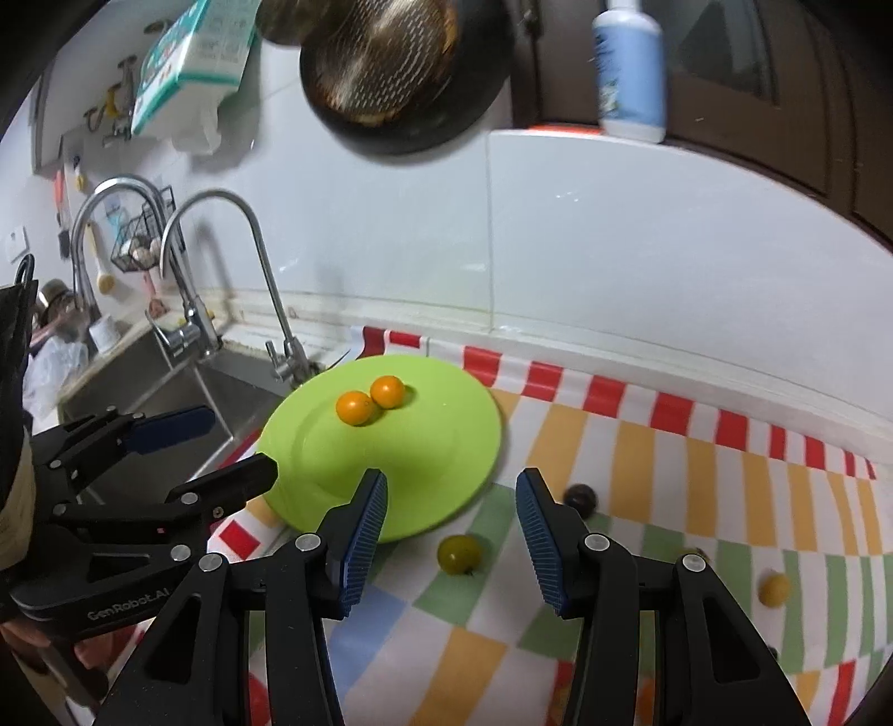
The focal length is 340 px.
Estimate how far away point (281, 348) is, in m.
0.46
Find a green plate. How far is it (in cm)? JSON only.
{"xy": [435, 447], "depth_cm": 28.9}
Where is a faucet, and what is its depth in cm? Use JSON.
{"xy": [293, 366], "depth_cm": 38.7}
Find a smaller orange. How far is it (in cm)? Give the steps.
Pixel: (389, 391)
Edge pixels: (370, 392), (404, 392)
Apparent size = 404 − 370 = 34 px
True size ≈ 3.3 cm
Distance = focal length × true size ÷ apparent size = 340 × 3.3 ÷ 34 = 33.0 cm
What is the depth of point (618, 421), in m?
0.30
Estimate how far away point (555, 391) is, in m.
0.34
